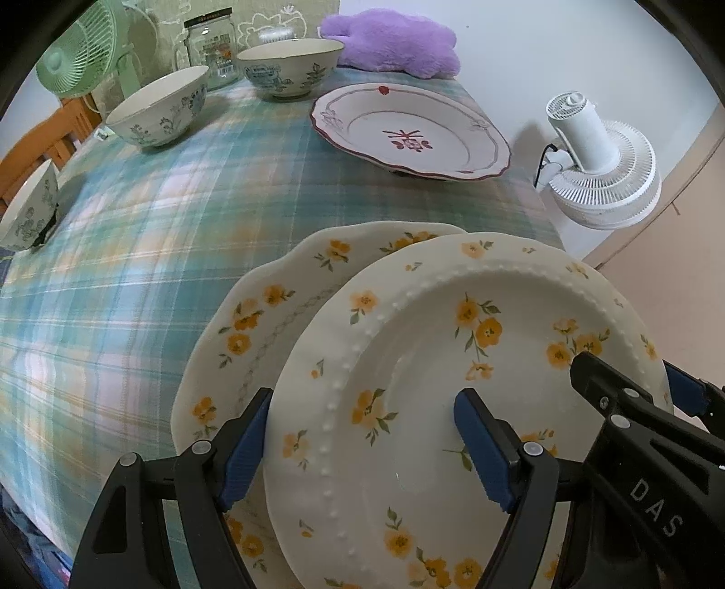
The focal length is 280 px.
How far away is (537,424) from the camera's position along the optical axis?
0.113 metres

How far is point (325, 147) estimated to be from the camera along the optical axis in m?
0.208

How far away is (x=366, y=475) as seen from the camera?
0.314 feet

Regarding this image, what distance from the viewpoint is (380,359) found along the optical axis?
4.16 inches

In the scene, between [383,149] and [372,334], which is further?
[383,149]

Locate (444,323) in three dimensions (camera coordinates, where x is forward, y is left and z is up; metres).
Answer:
(0.117, -0.034, -0.003)

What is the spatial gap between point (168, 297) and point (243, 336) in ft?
0.262

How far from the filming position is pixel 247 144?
0.671 ft

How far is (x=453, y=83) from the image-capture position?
0.320 m

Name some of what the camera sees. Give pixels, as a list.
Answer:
- glass jar [212, 45]
- wooden chair [41, 140]
- purple plush [394, 41]
- green fan [81, 49]

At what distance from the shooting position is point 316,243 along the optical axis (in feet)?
0.407

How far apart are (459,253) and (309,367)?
79mm

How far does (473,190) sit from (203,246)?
0.212m

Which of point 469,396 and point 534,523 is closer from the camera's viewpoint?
point 534,523

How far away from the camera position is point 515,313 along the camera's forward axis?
0.121 metres

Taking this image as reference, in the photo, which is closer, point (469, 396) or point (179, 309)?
point (469, 396)

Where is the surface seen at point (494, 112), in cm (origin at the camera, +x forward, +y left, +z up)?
(44.2, -28.2, 44.7)

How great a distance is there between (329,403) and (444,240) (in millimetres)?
85
